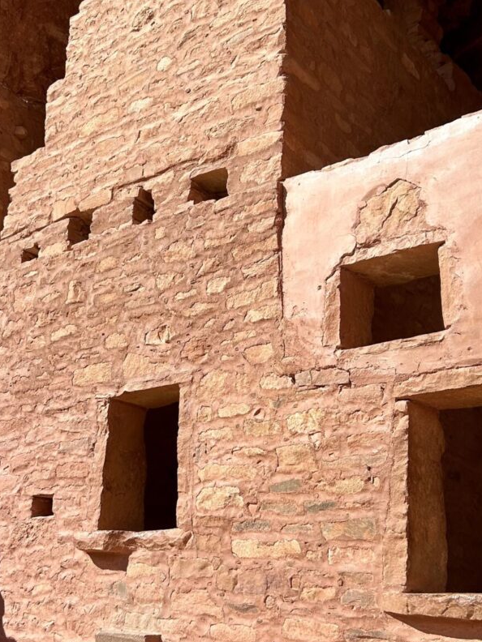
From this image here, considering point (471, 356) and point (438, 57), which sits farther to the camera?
point (438, 57)

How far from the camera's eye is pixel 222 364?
16.2ft

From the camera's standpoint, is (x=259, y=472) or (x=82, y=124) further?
(x=82, y=124)

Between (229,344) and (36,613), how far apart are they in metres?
2.13

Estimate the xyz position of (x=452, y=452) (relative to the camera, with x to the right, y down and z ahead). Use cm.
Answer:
(134, 84, 577)

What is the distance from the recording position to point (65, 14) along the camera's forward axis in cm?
1002

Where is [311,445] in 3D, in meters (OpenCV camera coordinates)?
(0.34, 0.61, 4.42)

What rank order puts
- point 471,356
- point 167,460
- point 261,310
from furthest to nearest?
point 167,460 > point 261,310 > point 471,356

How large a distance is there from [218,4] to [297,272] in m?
2.06

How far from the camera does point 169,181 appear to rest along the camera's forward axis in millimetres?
5633

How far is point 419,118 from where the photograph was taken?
264 inches

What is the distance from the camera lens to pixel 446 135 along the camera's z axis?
14.7 feet

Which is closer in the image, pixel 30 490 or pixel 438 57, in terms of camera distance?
pixel 30 490

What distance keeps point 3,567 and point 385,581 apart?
9.61 ft

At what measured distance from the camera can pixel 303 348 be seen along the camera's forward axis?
4610mm

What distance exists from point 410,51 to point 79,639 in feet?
15.4

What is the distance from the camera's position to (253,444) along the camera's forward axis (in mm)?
4648

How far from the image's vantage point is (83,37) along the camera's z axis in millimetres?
6789

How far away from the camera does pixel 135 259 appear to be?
564 centimetres

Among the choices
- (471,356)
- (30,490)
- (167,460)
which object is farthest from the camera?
(167,460)

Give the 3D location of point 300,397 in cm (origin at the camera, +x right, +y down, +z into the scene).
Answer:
(30, 38, 453)

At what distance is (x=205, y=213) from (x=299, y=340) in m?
1.11

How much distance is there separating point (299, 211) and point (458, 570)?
249cm
